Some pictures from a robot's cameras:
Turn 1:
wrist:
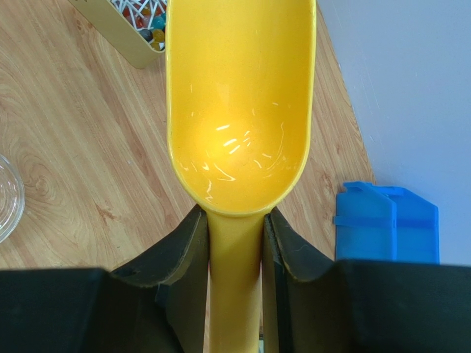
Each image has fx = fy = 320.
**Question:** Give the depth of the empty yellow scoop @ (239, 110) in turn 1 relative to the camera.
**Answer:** About 134mm.

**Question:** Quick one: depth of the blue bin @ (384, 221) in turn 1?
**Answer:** I'd estimate 482mm.

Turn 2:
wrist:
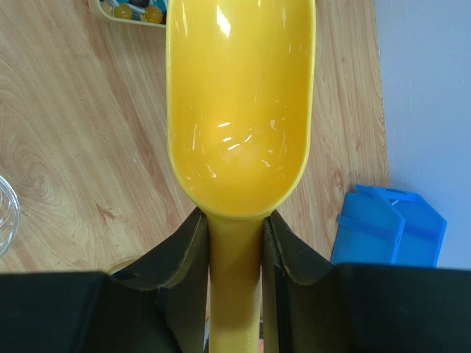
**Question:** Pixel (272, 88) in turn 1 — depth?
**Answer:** It's 129mm away.

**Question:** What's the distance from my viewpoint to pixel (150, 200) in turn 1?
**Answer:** It's roughly 355mm from the lens.

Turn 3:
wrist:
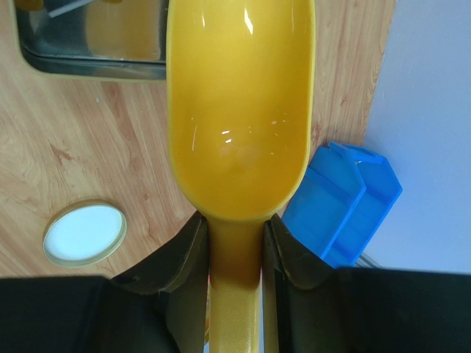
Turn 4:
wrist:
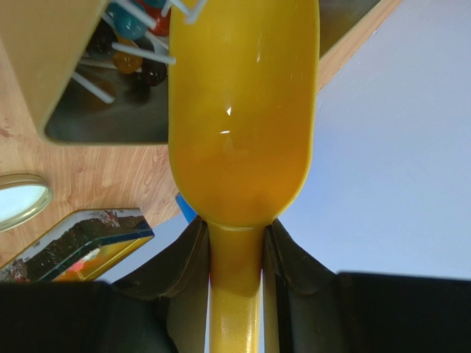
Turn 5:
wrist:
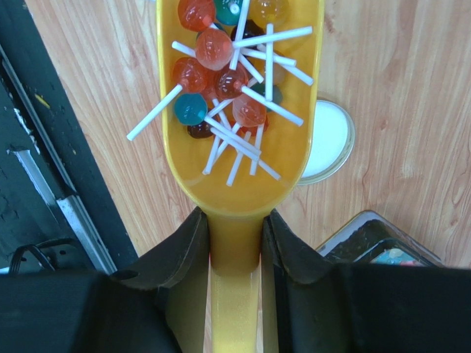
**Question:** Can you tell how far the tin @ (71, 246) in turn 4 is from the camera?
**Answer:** Its depth is about 389mm.

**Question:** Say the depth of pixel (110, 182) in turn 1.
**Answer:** Roughly 327mm.

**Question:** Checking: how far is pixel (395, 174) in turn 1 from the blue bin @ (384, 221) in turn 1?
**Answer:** It comes to 186mm.

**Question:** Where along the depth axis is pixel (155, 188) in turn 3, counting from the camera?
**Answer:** Maybe 375mm.

